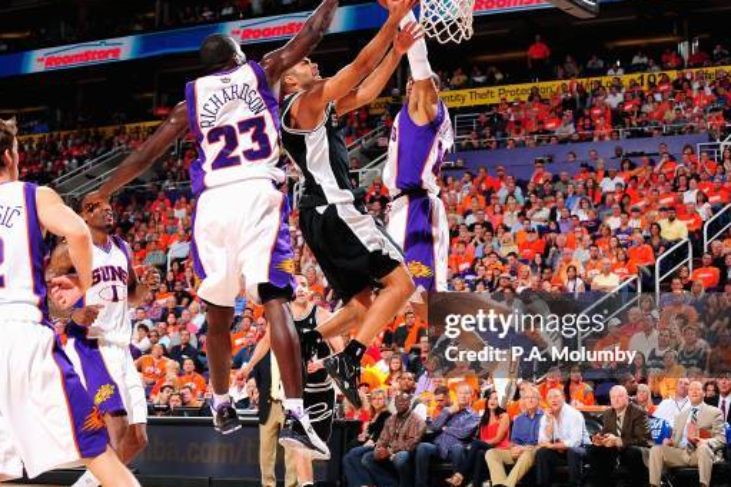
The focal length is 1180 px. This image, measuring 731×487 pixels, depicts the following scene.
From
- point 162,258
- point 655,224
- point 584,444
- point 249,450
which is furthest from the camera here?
point 162,258

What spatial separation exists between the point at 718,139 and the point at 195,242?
13.8 m

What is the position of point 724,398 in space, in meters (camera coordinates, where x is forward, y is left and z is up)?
(11.30, -3.41, -1.47)

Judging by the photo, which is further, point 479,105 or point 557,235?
point 479,105

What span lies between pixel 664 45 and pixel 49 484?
1839cm

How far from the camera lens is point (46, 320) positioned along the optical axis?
521 cm

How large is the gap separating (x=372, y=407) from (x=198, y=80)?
6.72 metres

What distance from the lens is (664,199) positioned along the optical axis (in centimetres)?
1722

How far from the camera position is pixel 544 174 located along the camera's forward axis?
1930 centimetres

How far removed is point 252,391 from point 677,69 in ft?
40.3

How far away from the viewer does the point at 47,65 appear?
31210 mm

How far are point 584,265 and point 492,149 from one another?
5.92 meters

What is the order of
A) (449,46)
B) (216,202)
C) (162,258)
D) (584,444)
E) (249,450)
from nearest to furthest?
(216,202)
(584,444)
(249,450)
(162,258)
(449,46)

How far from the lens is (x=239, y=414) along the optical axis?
13818mm

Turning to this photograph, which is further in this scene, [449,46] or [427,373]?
[449,46]

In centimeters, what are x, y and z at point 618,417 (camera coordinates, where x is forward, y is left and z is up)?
(1142, -243, -167)

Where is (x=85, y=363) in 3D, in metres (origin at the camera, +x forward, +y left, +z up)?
(7.83, 1.86, -0.79)

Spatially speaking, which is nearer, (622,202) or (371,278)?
(371,278)

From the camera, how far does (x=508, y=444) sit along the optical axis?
11.8 metres

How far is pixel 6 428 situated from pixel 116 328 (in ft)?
10.7

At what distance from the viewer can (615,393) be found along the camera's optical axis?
37.3 feet

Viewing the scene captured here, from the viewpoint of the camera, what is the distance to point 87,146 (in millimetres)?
29661

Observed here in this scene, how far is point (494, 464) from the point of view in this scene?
38.4ft
